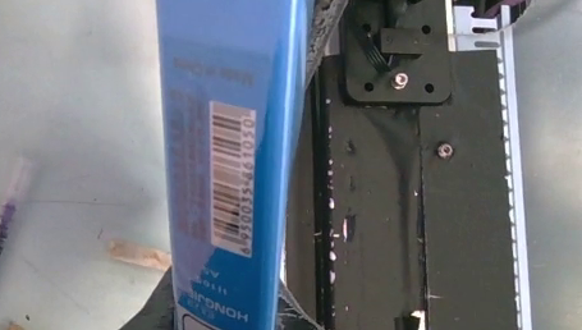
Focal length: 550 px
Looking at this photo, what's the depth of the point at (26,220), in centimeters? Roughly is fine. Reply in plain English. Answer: The point at (26,220) appears at a camera distance of 32 centimeters.
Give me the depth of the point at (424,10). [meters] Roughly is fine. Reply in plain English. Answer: The point at (424,10) is at a depth of 0.38 meters.
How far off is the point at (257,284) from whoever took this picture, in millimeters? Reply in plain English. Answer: The distance from the camera to the point at (257,284) is 78 millimeters.
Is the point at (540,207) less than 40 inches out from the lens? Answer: yes
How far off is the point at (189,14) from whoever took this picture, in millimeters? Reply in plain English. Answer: The distance from the camera to the point at (189,14) is 68 millimeters.
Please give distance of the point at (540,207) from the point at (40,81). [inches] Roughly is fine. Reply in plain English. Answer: A straight line from the point at (540,207) to the point at (40,81) would be 13 inches long.
